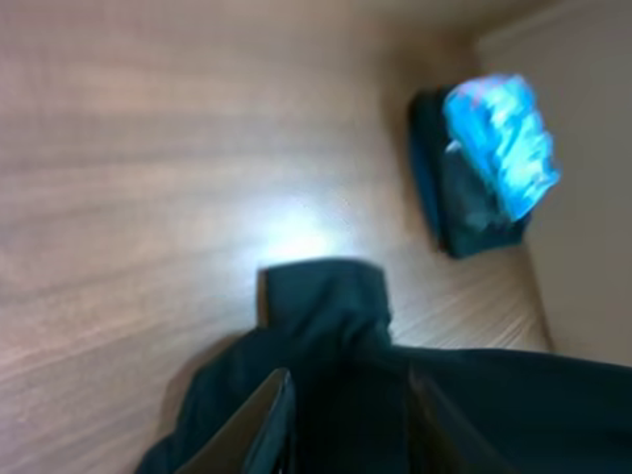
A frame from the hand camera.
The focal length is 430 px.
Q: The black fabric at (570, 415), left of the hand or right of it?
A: Right
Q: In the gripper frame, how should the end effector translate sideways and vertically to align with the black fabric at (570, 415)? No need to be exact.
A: Right by 0.14 m, down by 0.15 m
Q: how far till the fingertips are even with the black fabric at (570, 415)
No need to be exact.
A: About 0.12 m
